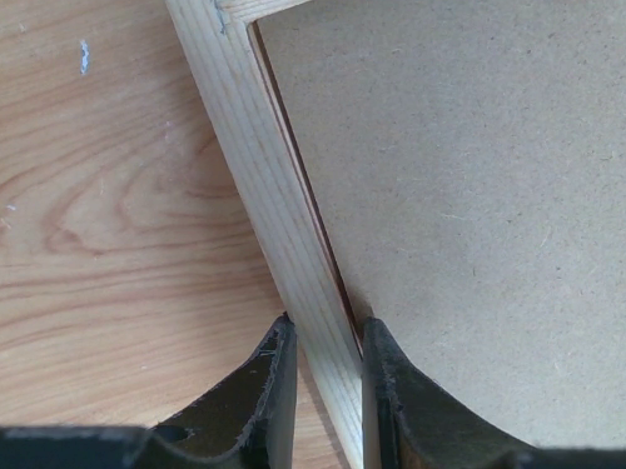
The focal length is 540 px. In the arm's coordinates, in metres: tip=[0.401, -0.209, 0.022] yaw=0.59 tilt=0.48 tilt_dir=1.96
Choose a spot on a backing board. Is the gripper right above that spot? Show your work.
Backing board: pixel (571, 211)
Spot straight below the gripper: (328, 318)
Gap right in the picture ~ 0.067 m
Gap up in the picture ~ 0.031 m
Picture right, in the arm's axes = (cos(yaw), sin(yaw)) = (cos(0.59), sin(0.59)) = (0.831, 0.556)
Picture up, in the arm's axes = (-sin(yaw), cos(yaw)) = (-0.556, 0.831)
Move = gap right * picture right + gap up * picture up = 0.067 * (0.831, 0.556) + 0.031 * (-0.556, 0.831) = (0.038, 0.063) m
Target = tip + move = (0.401, -0.209) + (0.038, 0.063) = (0.439, -0.146) m
Length of the move = sqrt(0.038**2 + 0.063**2) = 0.074 m
Lined up (within 0.02 m)? 0.074 >= 0.02, so no
